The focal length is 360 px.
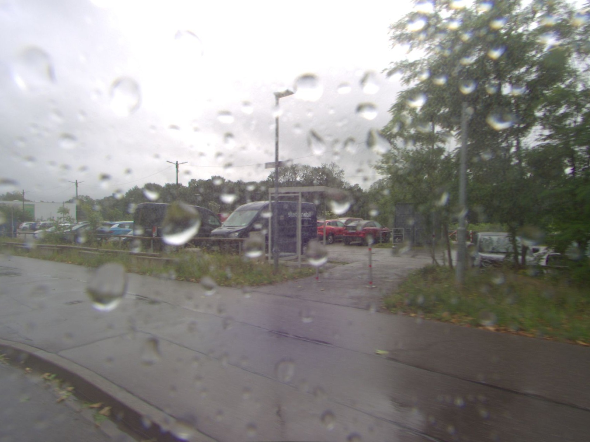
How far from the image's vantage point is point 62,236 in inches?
830

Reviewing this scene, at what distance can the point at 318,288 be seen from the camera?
7.67 meters

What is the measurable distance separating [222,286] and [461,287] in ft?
15.1

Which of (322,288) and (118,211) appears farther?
(118,211)

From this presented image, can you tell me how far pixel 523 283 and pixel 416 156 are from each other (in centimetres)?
485

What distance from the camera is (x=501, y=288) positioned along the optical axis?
6.18 meters

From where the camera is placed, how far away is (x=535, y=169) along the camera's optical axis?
26.0ft

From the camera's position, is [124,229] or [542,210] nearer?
[542,210]

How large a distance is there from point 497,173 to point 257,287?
571 centimetres

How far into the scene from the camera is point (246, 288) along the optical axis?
24.0 feet

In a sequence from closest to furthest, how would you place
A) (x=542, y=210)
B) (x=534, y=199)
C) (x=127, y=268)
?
(x=534, y=199)
(x=542, y=210)
(x=127, y=268)

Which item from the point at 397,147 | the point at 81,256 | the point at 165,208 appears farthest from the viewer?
the point at 165,208

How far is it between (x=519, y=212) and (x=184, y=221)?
1445cm

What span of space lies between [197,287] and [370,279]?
4367 millimetres

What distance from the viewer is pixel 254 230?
13949mm

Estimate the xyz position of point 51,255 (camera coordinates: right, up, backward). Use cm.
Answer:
(-983, -135, -1435)

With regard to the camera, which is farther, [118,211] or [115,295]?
[118,211]

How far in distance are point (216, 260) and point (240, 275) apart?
3.33 feet

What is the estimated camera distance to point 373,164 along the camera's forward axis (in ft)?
39.8

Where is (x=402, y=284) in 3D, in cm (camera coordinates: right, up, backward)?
(231, -132, -781)

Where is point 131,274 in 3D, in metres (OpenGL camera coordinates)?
(-4.25, -1.33, -9.28)

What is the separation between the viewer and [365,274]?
1034cm

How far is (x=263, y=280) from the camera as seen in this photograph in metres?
8.08
